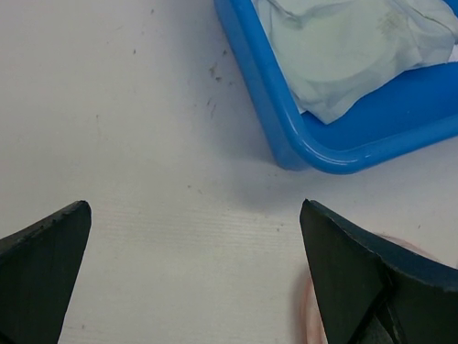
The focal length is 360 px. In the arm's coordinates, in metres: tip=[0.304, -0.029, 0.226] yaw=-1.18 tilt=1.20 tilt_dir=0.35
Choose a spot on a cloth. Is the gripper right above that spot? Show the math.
Cloth: at (341, 44)
Where the gripper would land: (183, 250)
Offset right in the image ≈ 0.165 m
Offset up in the image ≈ 0.217 m
Image right, in the arm's axes = (cos(yaw), sin(yaw)) = (cos(-1.18), sin(-1.18)) = (0.381, -0.925)
Image up, in the arm's axes = (-sin(yaw), cos(yaw)) = (0.925, 0.381)
Move = offset right × image right + offset up × image up = 0.165 × (0.381, -0.925) + 0.217 × (0.925, 0.381) = (0.264, -0.070) m
Goal = tip + move = (0.304, -0.029) + (0.264, -0.070) = (0.568, -0.099) m
Distance to move = √(0.264² + (-0.070)²) = 0.273 m
Lined up (within 0.02 m)? 0.273 ≥ 0.02, so no
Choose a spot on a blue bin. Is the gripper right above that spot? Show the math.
Blue bin: at (429, 105)
Where the gripper would land: (183, 250)
Offset right in the image ≈ 0.301 m
Offset up in the image ≈ 0.177 m
Image right, in the arm's axes = (cos(yaw), sin(yaw)) = (cos(-1.18), sin(-1.18)) = (0.381, -0.925)
Image up, in the arm's axes = (-sin(yaw), cos(yaw)) = (0.925, 0.381)
Move = offset right × image right + offset up × image up = 0.301 × (0.381, -0.925) + 0.177 × (0.925, 0.381) = (0.278, -0.211) m
Goal = tip + move = (0.304, -0.029) + (0.278, -0.211) = (0.582, -0.240) m
Distance to move = √(0.278² + (-0.211)²) = 0.349 m
Lined up (within 0.02 m)? 0.349 ≥ 0.02, so no
